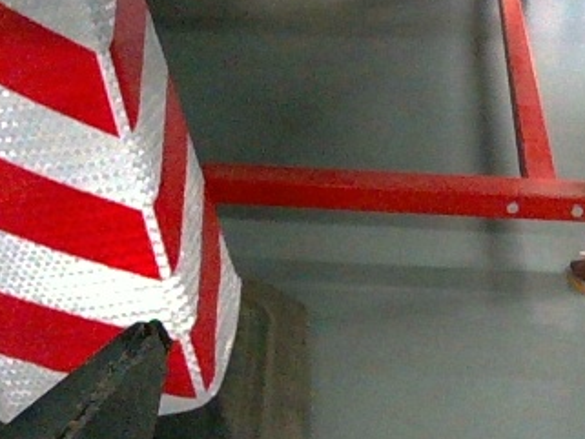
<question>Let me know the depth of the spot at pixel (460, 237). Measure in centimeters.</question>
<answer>106.4cm</answer>
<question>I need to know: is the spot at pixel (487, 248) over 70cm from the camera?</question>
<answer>yes</answer>
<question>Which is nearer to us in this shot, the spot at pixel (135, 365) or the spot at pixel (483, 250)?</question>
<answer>the spot at pixel (135, 365)</answer>
